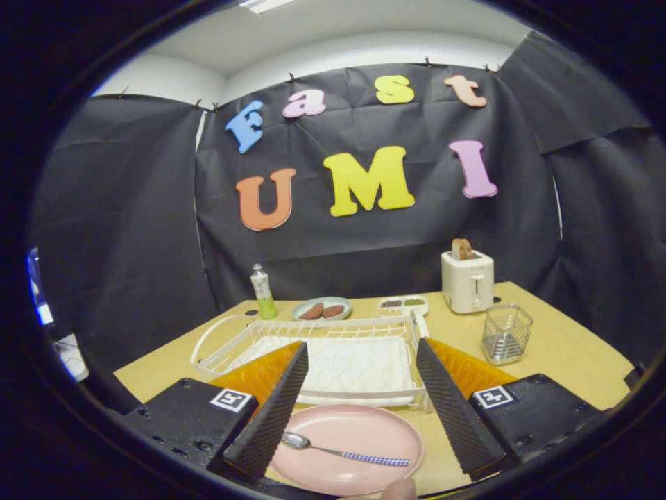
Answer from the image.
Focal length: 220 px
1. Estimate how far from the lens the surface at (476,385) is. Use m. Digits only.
0.068
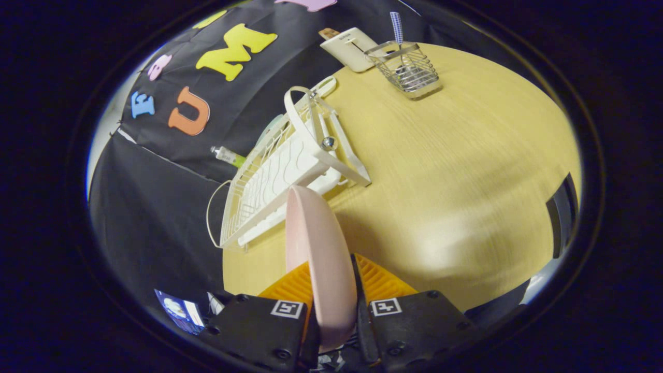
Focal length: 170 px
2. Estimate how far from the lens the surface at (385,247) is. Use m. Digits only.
0.169
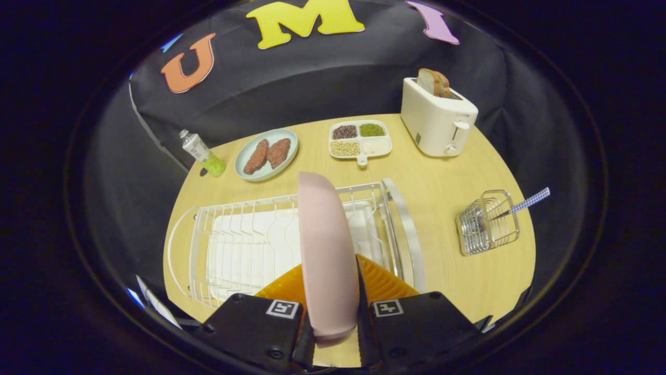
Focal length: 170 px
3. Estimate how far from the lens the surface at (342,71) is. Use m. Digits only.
0.396
